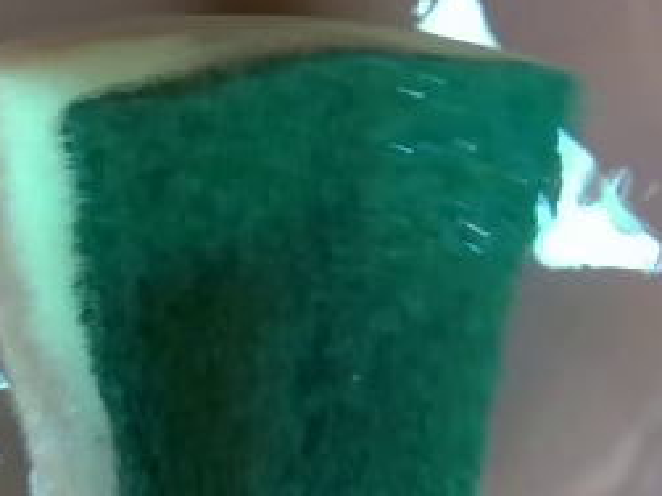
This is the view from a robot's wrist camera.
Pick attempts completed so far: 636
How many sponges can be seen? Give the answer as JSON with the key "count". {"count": 1}
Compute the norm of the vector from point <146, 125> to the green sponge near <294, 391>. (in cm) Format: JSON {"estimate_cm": 4.2}
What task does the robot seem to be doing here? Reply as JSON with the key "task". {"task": "handling a sponge"}
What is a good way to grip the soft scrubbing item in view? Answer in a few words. Squeeze it gently by its sides.
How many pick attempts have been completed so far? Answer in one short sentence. So far, 636 pick attempts have been completed.
